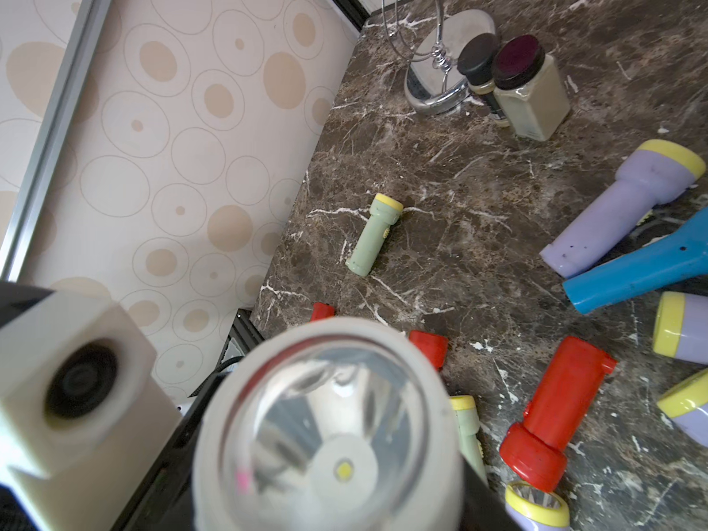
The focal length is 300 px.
Range to the pale green flashlight seen at (386, 209)? Answer in a sentence.
=> That's 0.436 m.
Work out where to send the fingers, relative to themselves, to reach the red flashlight seen at (537, 439). Answer in a sentence.
=> I'd say 0.170 m right, 0.151 m down and 0.103 m forward.
What side-to-side motion aligns the claw with the pale green flashlight seen at (386, 209)? Tell me briefly.
=> Estimate: 0.071 m right.
